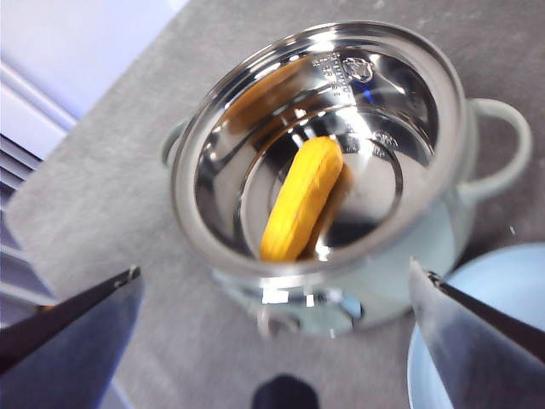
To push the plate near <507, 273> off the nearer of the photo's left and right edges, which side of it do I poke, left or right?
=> left
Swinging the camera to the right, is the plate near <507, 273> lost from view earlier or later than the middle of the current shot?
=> later
